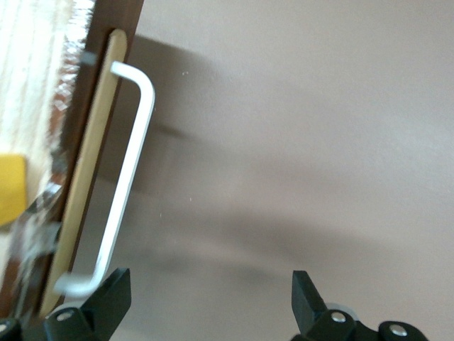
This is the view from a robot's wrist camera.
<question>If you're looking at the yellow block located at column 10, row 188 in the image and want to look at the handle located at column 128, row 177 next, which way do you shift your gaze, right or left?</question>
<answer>right</answer>
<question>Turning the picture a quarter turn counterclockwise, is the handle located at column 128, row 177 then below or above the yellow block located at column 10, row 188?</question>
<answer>above</answer>
